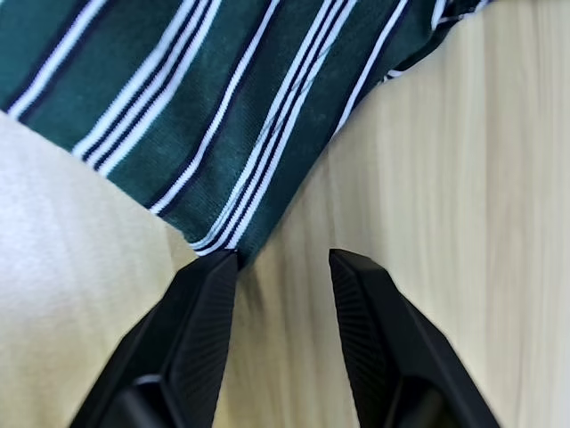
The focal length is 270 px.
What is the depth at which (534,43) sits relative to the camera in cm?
13.2

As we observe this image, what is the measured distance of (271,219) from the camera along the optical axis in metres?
0.104

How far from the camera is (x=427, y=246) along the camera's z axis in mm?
130

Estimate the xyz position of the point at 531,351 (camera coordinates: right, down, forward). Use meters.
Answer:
(0.150, 0.074, 0.162)

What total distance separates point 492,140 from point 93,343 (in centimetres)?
19.2

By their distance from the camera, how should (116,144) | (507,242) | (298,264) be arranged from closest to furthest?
1. (116,144)
2. (298,264)
3. (507,242)

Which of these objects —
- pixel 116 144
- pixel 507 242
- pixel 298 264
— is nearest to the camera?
pixel 116 144

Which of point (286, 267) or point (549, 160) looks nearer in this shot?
point (286, 267)

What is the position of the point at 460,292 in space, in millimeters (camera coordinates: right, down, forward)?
(91, 32, 140)

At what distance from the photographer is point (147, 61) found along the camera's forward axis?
0.263 ft

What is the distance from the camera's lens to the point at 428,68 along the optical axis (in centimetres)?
11.7

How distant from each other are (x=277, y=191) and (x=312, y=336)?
6.3 cm

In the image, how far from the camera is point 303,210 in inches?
4.28

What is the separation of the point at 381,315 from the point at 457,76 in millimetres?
121

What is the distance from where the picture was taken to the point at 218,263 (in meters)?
0.077

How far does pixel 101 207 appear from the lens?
89 millimetres

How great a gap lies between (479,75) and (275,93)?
3.97 inches

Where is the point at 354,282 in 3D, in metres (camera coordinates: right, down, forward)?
(0.019, 0.014, 0.072)

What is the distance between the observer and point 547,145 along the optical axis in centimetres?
14.3

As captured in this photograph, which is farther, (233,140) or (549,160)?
(549,160)

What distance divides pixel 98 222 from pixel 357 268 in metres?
0.084

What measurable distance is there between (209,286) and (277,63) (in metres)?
0.080
